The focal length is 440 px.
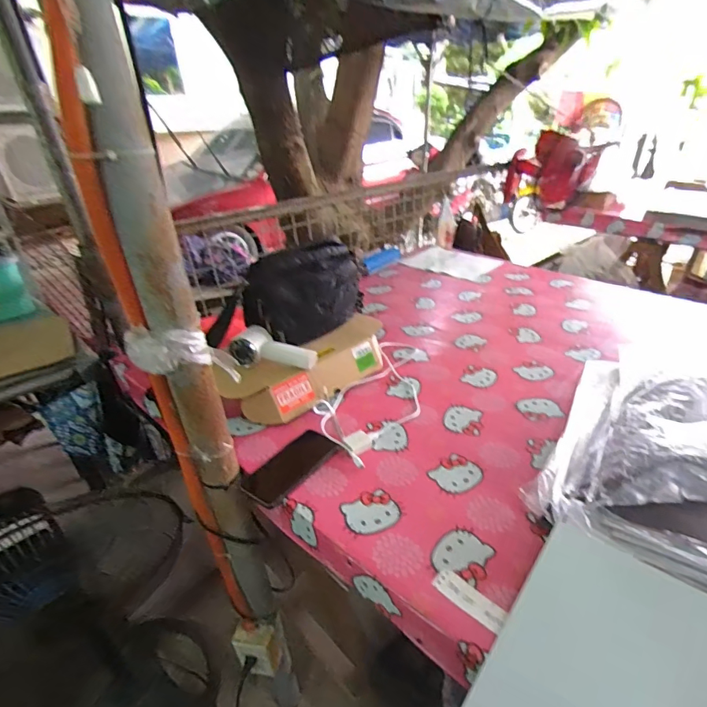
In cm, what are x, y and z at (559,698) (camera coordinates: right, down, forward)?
(20.6, 34.5, 37.9)

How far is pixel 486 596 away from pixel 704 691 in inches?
8.58

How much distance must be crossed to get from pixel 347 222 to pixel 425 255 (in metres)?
0.30

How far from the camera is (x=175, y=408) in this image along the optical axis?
0.62 meters

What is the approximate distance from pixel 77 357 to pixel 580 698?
137.7 centimetres

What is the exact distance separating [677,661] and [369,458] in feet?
1.51

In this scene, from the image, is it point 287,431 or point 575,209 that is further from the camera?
point 575,209

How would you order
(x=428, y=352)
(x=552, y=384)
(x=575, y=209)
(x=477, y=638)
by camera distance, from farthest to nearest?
(x=575, y=209) → (x=428, y=352) → (x=552, y=384) → (x=477, y=638)

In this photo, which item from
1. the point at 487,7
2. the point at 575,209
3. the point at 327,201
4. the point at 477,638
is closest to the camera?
the point at 477,638

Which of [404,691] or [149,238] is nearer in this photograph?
[149,238]

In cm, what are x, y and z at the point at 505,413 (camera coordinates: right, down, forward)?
(28.7, 11.7, 78.9)

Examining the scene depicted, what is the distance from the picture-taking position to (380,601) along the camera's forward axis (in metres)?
0.54

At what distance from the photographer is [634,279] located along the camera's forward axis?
6.902 feet

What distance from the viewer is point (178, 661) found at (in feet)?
3.97

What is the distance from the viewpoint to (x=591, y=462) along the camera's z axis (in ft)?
2.01

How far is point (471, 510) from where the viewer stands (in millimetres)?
600

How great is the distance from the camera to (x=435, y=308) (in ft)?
4.01

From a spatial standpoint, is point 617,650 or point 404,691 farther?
point 404,691

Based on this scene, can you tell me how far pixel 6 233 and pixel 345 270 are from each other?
1.25 meters

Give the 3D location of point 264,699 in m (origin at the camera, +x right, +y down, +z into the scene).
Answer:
(-0.231, 0.901, 1.049)

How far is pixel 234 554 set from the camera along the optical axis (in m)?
0.77

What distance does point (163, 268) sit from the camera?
0.52 meters

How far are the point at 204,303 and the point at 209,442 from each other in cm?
68.1
